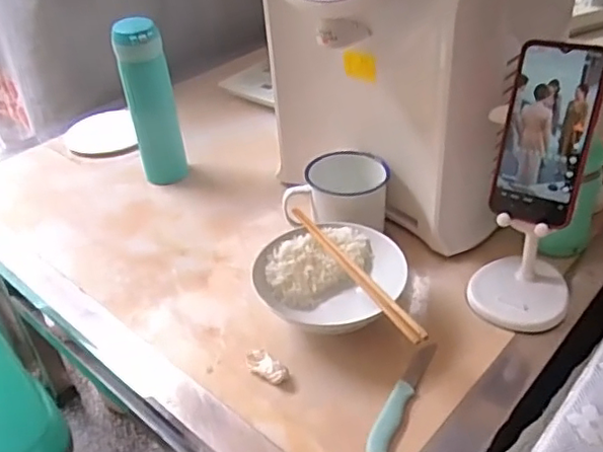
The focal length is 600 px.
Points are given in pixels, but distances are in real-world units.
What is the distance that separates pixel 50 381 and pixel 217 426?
810 mm

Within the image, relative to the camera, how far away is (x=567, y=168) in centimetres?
54.0

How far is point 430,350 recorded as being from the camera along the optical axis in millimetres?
587

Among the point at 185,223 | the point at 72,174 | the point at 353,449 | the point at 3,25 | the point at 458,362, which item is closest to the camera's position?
the point at 353,449

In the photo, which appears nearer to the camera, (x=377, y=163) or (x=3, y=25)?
(x=377, y=163)

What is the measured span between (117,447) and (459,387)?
0.81m

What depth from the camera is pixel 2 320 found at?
117.0cm

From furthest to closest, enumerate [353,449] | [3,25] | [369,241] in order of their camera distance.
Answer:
[3,25] > [369,241] > [353,449]

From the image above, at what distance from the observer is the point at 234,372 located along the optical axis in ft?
1.92

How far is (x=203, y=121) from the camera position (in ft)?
3.32

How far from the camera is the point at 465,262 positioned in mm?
677

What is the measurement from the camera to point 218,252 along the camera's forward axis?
0.73 m

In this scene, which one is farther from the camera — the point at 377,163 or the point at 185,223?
the point at 185,223

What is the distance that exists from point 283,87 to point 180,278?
265 mm

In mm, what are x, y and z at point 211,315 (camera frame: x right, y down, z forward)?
(-96, 96, 641)

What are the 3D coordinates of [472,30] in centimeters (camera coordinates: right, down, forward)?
(15.9, -18.1, 55.7)

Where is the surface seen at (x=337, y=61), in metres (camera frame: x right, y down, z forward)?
(0.041, -0.186, 0.677)

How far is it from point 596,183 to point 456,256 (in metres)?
0.17

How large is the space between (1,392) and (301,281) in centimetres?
68.5

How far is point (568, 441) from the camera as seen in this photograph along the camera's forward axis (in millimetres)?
478

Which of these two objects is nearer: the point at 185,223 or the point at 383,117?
the point at 383,117

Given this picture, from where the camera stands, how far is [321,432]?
1.707 feet

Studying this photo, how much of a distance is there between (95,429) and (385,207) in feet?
2.58
